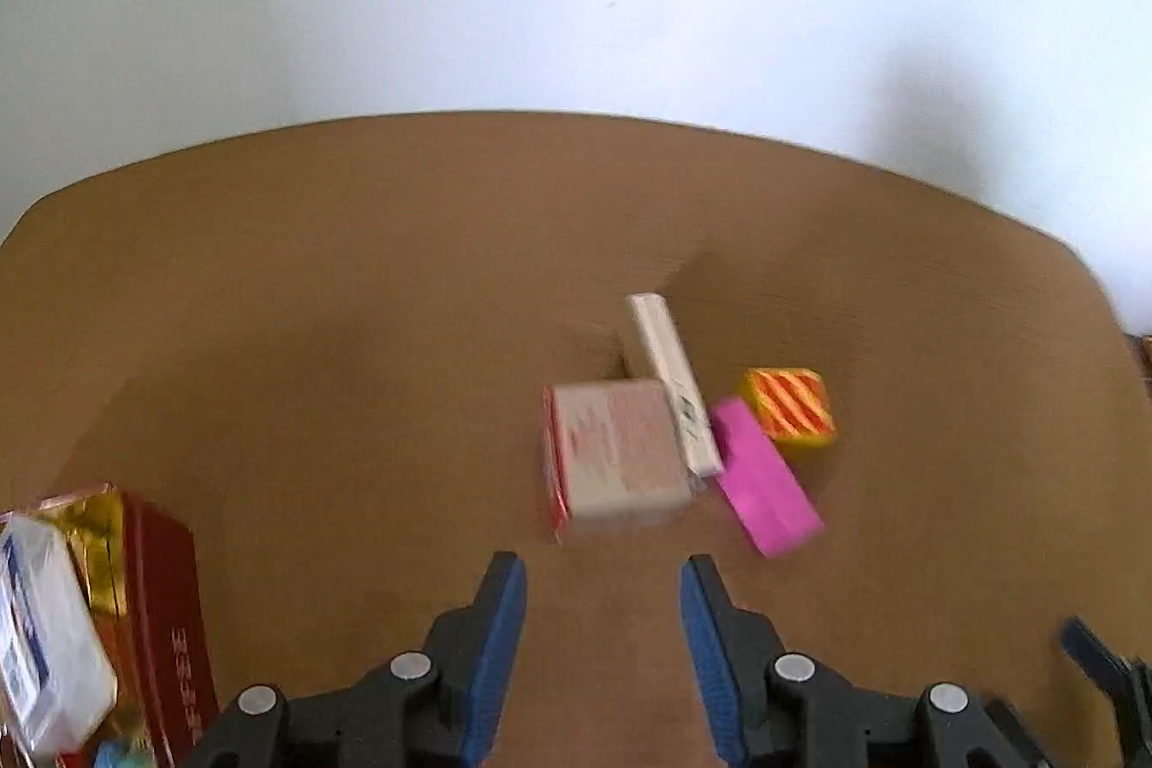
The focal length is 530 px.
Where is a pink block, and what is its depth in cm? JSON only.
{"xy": [755, 481], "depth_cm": 19.9}
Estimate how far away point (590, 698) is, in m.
0.18
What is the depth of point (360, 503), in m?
0.20
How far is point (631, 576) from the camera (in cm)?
20.1
